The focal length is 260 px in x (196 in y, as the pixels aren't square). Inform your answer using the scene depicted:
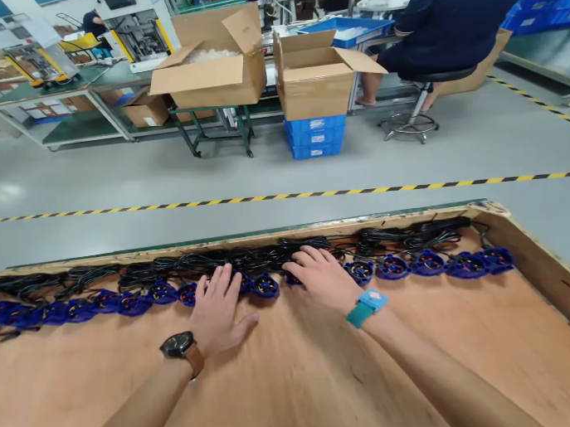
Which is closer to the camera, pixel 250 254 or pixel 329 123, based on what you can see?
pixel 250 254

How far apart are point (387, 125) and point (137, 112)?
7.025 feet

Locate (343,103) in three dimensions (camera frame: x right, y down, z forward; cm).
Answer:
(33.5, -83.8, 149.0)

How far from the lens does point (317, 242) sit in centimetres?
58.9

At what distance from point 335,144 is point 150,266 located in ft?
5.50

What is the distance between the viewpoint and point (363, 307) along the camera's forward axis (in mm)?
416

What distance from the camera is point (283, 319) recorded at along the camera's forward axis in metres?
0.53

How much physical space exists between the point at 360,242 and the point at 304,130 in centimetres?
132.8

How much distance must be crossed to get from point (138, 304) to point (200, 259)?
16.2 cm

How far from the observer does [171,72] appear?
121.5 centimetres

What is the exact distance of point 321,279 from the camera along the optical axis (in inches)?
17.79

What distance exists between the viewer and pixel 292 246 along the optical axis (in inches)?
22.37

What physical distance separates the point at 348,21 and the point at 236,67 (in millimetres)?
1315

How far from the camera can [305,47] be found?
4.872 feet

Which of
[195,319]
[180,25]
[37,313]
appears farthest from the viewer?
[180,25]

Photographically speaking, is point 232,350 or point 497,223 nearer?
point 232,350

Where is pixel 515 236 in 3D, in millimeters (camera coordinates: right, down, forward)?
(408, 48, 579)

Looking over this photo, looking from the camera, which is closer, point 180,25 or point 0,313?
point 0,313

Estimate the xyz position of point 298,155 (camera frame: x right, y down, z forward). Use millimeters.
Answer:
(103, -591, 1981)

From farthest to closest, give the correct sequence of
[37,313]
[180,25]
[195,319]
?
[180,25], [37,313], [195,319]

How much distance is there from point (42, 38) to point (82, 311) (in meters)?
2.54

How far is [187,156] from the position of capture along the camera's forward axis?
6.809 ft

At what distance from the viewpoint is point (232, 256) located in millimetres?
569
